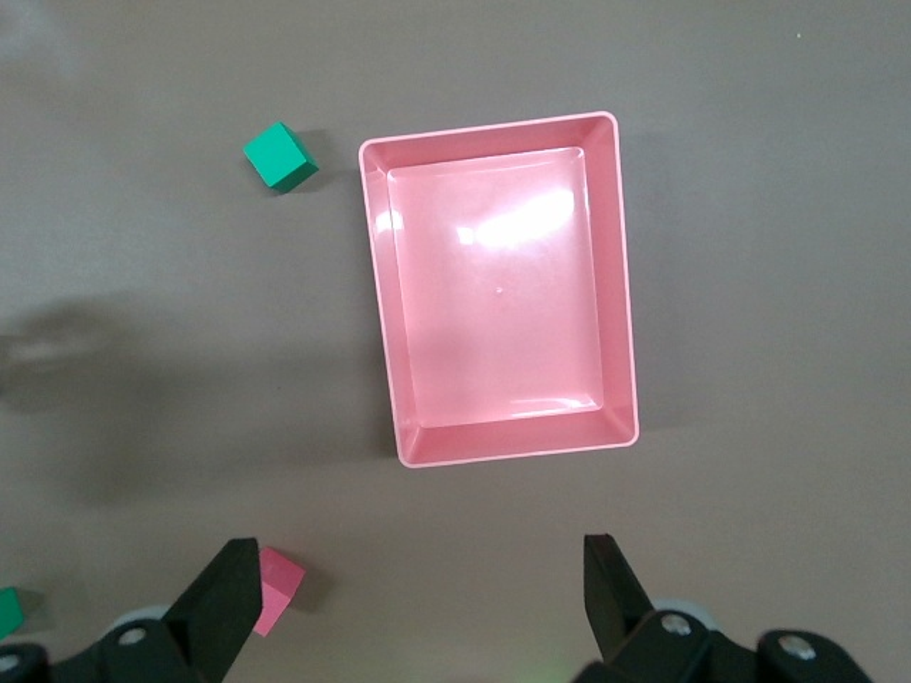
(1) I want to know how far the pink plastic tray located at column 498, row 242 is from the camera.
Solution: Around 61.4 centimetres
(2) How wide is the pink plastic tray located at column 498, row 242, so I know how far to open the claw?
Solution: Around 24.5 centimetres
